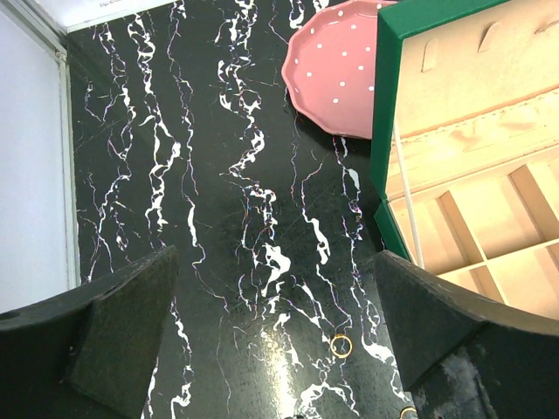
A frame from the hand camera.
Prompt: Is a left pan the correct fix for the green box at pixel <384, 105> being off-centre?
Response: no

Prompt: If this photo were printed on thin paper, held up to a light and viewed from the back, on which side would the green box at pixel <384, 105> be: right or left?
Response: left

